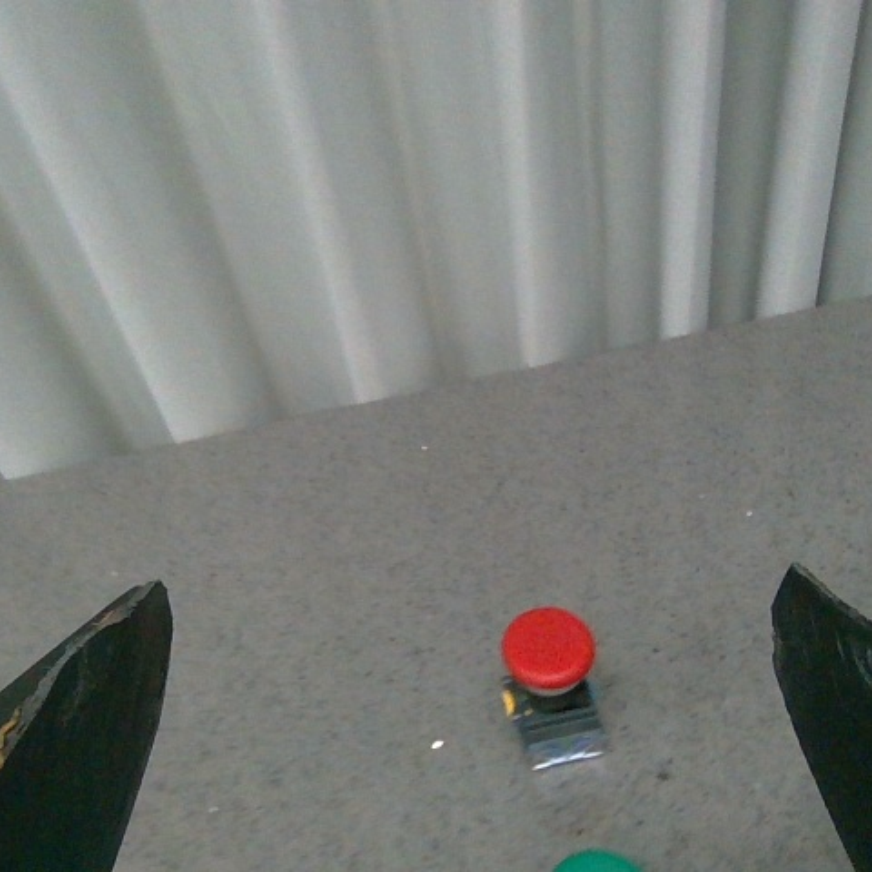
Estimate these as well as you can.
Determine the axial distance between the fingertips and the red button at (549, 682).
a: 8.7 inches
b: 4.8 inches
b
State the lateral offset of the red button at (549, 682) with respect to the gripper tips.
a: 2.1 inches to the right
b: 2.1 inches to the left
a
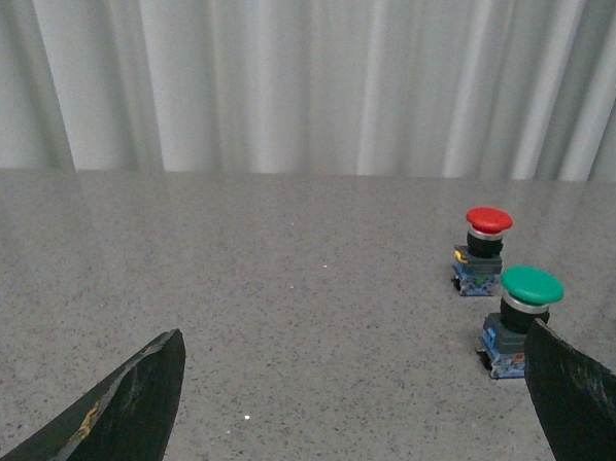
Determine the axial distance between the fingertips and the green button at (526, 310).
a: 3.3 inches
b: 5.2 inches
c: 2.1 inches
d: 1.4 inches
b
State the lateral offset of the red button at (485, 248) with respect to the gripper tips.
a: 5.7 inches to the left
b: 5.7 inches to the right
b
